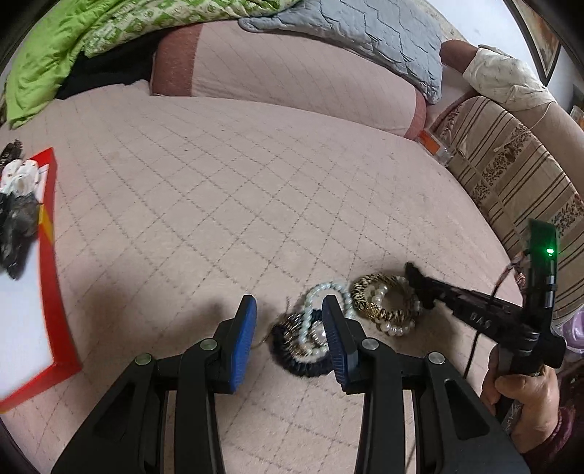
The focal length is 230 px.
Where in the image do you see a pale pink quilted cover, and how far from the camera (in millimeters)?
(226, 204), 208 millimeters

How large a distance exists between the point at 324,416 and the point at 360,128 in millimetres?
561

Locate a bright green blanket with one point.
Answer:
(84, 37)

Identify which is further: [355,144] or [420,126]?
[420,126]

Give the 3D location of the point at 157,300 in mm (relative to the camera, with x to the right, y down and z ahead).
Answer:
(-95, 40, 136)

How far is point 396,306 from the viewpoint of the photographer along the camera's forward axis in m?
0.195

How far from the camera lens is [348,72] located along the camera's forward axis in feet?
1.384

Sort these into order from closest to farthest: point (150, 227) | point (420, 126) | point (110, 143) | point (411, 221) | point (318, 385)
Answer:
point (318, 385) < point (150, 227) < point (110, 143) < point (411, 221) < point (420, 126)

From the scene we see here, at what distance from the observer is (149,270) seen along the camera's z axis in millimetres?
146

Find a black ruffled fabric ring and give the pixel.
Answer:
(292, 358)

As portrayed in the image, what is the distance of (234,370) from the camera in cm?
6.9

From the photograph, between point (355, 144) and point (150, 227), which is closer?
point (150, 227)

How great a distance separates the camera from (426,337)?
0.189 m

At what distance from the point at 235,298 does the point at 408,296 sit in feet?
0.555

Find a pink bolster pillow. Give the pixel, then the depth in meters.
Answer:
(292, 80), 0.405 meters

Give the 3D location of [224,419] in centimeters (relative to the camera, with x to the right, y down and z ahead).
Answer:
(-4.1, 11.1, 10.4)

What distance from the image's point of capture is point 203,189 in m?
0.208

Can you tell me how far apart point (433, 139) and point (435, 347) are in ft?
2.223

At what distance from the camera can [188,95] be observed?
1.188 ft

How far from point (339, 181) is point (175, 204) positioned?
212 mm

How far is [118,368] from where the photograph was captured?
0.097 meters
